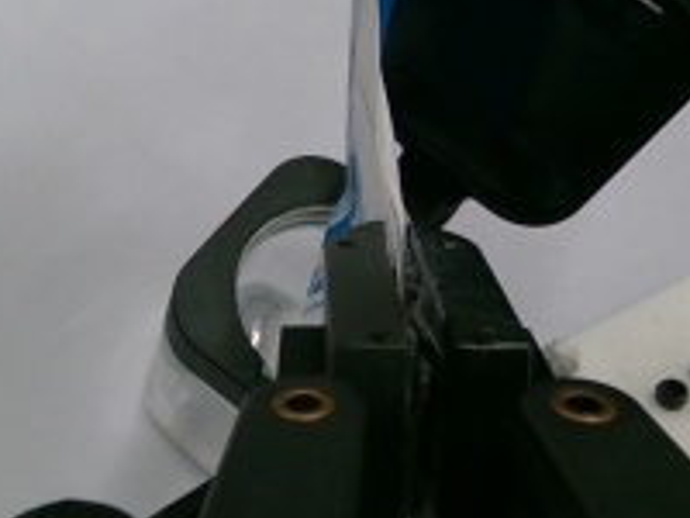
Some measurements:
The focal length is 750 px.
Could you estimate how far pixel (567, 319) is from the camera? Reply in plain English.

The range from the camera to pixel (567, 319) is 12.7 inches.

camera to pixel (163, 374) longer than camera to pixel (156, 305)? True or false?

false

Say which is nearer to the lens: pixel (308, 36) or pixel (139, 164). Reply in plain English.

When pixel (308, 36) and pixel (139, 164) are compared by distance to the camera, the closer is pixel (139, 164).

